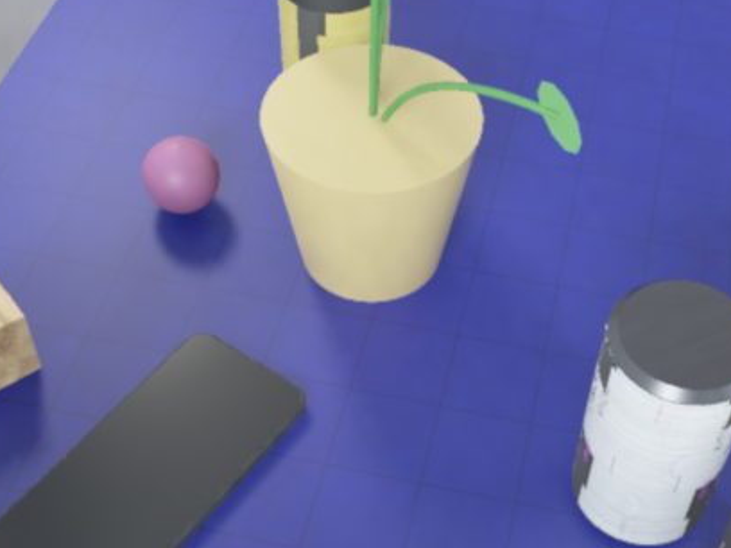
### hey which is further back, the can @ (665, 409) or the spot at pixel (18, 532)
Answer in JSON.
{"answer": "spot at pixel (18, 532)"}

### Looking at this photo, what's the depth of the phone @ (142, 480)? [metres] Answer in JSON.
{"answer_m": 0.590}

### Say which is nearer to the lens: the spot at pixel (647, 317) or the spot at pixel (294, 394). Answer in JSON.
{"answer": "spot at pixel (647, 317)"}

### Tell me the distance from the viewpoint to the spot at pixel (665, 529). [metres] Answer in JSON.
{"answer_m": 0.559}

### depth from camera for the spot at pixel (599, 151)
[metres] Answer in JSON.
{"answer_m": 0.750}

